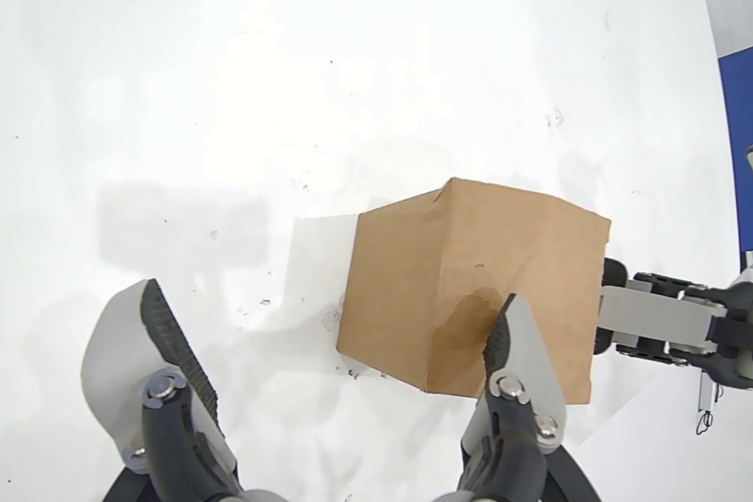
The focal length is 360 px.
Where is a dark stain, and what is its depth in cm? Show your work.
Location: (463, 326)
Endpoints: (449, 391), (474, 293)
Span in pixels = √((474 - 449)² + (391 - 293)²) = 101 px
Real span ≈ 4.0 cm
Depth = focal length × real span / span in pixels = 360 × 4.0 / 101 = 14.3 cm
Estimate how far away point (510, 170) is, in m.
0.26
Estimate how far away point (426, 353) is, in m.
0.14
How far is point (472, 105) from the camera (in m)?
0.24
